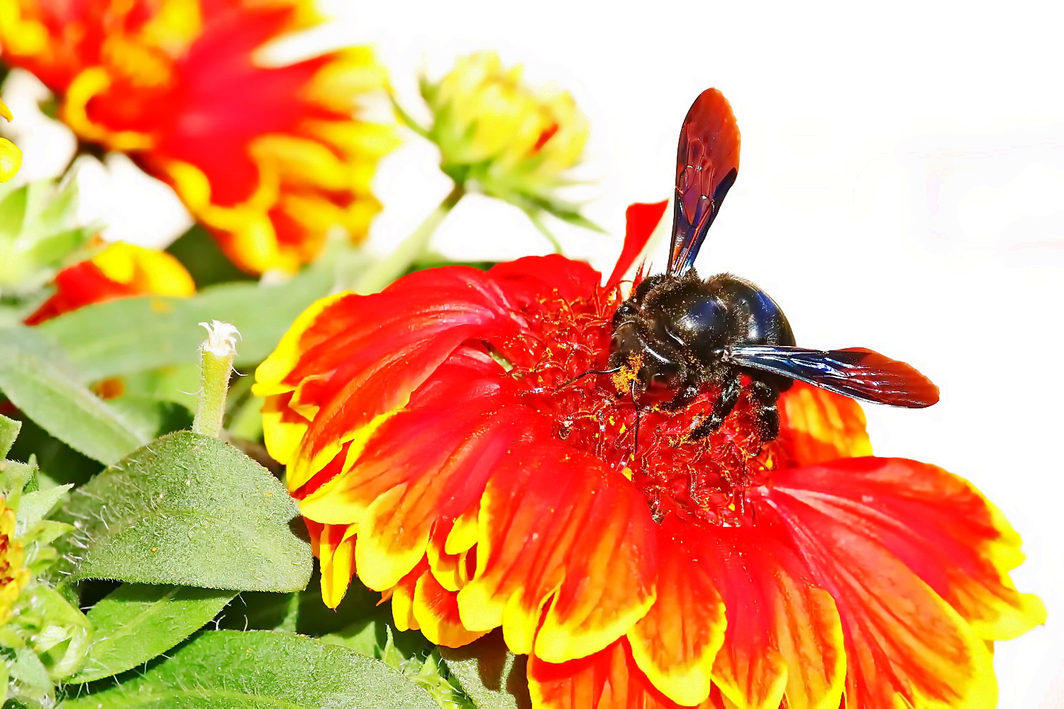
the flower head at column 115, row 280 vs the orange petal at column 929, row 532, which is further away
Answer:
I'd go with the flower head.
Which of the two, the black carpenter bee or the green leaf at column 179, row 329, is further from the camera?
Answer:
It's the green leaf.
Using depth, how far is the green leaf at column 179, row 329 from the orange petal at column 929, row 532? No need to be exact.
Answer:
Estimated: 0.07 m.
